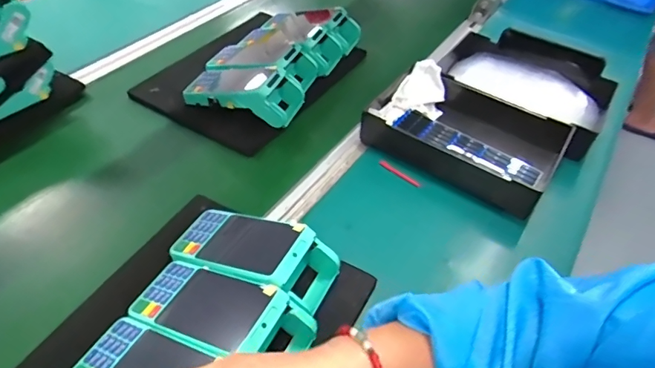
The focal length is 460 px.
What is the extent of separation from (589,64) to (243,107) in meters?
0.562

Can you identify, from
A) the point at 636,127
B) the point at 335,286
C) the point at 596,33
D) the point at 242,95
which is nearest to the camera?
the point at 335,286

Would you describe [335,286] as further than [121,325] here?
Yes

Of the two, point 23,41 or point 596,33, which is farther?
point 596,33

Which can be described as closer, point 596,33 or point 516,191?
point 516,191

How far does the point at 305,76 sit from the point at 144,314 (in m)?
0.467

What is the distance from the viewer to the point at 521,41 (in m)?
0.785

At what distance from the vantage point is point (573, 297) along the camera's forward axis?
0.313m

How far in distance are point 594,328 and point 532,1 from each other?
38.47 inches

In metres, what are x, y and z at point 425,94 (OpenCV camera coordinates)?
(0.148, -0.135, 0.693)

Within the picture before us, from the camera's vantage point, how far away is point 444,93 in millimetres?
704

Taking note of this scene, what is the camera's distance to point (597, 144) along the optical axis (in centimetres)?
63.7

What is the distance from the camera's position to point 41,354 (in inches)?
16.85

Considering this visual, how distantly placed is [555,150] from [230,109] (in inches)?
18.72

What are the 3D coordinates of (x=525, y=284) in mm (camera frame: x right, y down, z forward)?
(152, 77, 351)

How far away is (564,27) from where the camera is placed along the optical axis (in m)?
1.058

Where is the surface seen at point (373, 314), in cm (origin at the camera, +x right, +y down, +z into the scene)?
(3.6, 10.4, 36.5)

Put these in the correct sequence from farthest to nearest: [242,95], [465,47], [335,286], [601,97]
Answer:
[465,47] → [601,97] → [242,95] → [335,286]

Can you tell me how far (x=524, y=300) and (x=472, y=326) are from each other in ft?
0.145

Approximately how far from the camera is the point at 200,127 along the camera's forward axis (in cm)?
66.3

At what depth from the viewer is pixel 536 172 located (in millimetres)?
600

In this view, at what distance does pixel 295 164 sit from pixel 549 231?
39.1 centimetres

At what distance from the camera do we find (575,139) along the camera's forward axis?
2.079 feet
